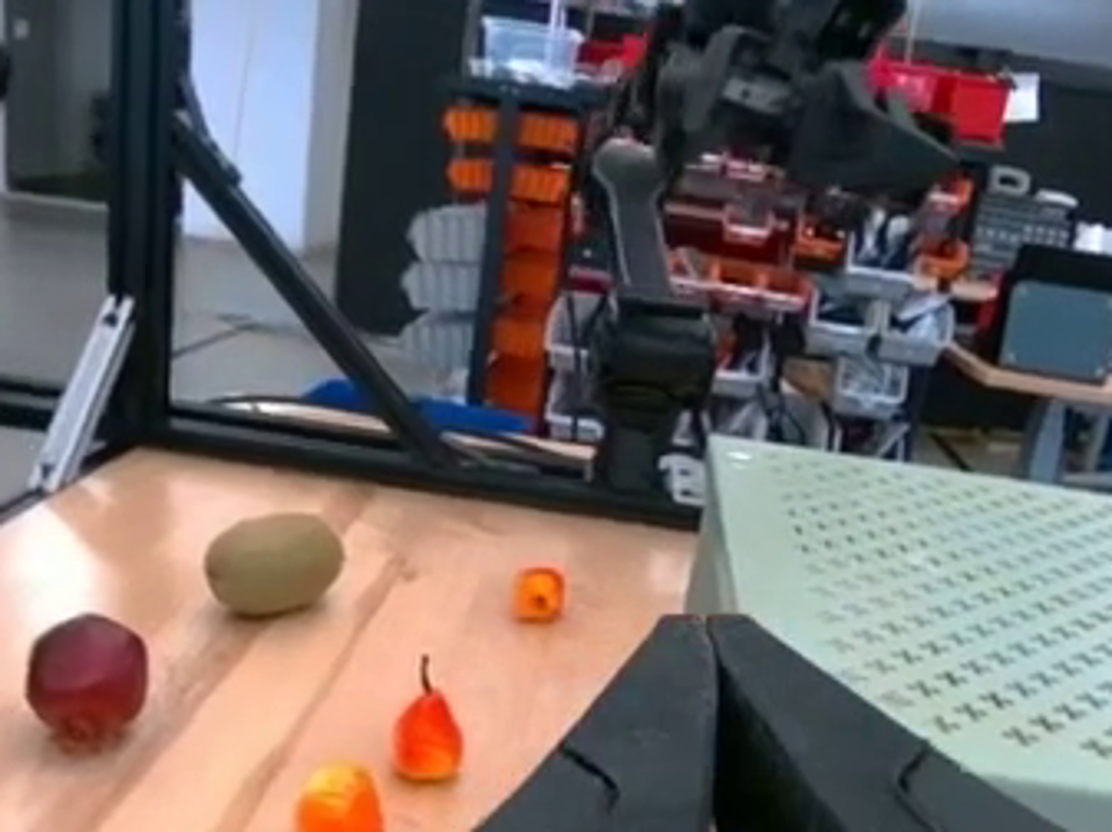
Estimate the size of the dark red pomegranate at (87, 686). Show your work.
Real span ≈ 5.2 cm
Endpoints: (87, 615), (87, 751)
Apparent span = 751 − 615 = 136 px
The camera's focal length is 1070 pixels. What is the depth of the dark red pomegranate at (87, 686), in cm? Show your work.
Depth = focal length × real span / apparent span = 1070 × 5.2 / 136 = 40.9 cm
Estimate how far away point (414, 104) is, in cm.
425.8
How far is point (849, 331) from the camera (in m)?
2.377
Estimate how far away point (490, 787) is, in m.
0.435
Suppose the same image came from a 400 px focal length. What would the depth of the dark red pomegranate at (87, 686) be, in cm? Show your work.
Depth = focal length × real span / apparent span = 400 × 5.2 / 136 = 15.3 cm
